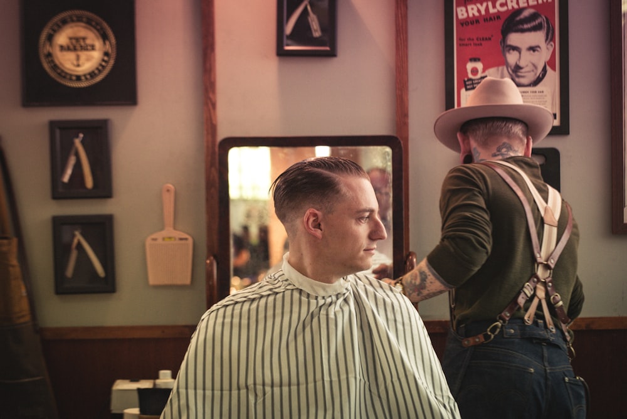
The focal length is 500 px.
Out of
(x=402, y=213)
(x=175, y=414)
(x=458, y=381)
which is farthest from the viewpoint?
(x=402, y=213)

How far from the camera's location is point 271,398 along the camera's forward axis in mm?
1243

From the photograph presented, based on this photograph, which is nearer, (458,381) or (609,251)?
(458,381)

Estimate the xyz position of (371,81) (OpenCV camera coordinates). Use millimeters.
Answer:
(317, -698, 2742)

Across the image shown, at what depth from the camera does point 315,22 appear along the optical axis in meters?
2.69

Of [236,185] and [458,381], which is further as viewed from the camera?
[236,185]

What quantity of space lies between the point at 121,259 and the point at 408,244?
1.57 metres

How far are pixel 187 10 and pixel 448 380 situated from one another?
227cm

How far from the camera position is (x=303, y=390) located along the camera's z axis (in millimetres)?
1262

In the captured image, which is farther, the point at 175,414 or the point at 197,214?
the point at 197,214

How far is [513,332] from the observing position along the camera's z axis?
61.6 inches

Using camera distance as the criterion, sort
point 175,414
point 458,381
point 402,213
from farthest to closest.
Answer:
point 402,213, point 458,381, point 175,414

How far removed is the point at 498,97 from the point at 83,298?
2325 mm

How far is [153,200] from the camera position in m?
2.74

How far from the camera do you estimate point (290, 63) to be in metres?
2.73

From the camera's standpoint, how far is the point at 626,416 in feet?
9.07

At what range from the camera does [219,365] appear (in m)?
1.26

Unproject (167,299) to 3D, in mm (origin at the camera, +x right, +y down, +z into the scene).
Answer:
(-808, 496, 2764)

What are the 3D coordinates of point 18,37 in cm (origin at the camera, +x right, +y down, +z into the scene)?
(-159, -93, 270)

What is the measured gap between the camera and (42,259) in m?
2.74

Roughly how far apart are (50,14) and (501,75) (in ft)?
8.08

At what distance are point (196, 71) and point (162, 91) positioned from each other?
216 mm

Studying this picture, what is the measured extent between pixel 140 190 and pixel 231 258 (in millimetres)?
645
